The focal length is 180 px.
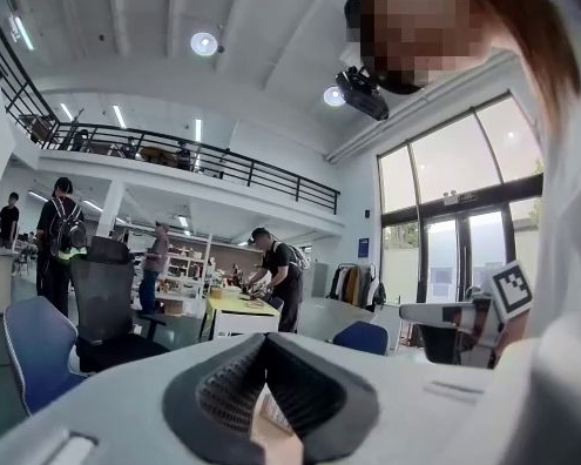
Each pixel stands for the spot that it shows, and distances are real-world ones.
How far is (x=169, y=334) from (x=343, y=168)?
19.368ft

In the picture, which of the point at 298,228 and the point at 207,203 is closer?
the point at 207,203

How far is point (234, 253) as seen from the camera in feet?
23.661

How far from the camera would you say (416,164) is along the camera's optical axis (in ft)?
11.771

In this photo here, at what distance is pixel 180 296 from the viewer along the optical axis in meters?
2.860

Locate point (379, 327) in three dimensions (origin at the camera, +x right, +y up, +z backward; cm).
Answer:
(62.8, -63.0, -106.9)

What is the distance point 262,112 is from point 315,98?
58.46 inches

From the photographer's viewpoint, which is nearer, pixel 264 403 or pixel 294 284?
pixel 264 403

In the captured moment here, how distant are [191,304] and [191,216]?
100.25 inches

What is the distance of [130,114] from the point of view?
3.636m

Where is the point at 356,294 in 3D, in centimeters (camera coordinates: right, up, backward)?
(136.6, -123.4, -342.8)

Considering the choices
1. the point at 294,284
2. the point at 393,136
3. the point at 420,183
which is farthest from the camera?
the point at 393,136

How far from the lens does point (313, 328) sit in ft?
10.695

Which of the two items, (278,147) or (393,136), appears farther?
(278,147)

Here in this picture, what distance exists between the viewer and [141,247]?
8.491ft

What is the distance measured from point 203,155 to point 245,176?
1087mm

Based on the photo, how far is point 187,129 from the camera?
15.903ft

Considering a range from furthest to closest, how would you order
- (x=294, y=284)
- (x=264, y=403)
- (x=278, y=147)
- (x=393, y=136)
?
(x=278, y=147) > (x=393, y=136) > (x=294, y=284) > (x=264, y=403)

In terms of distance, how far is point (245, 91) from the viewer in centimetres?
413.3

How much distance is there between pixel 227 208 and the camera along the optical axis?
150.28 inches

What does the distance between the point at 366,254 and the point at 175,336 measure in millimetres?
4081

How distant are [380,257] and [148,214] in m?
6.422

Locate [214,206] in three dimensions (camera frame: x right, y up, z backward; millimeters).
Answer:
(-1720, 628, -3782)
